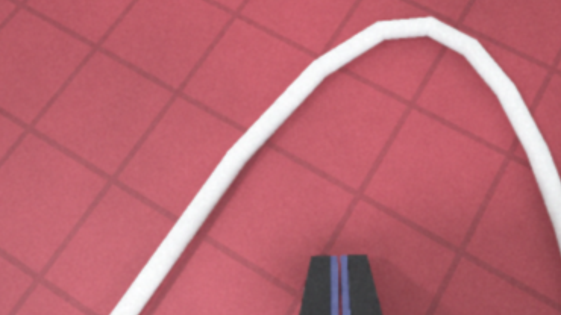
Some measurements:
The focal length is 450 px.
Question: If the hand keeps moving straight where it points, how far until the fingertips are level with the surface at (346, 88)?
Answer: 39 mm

Question: How far do the fingertips need to slide left or right to match up with the surface at (346, 88)?
Answer: 3 mm right

Question: The surface at (346, 88): does the gripper go up or down in its camera picture to point straight at it?
Answer: up

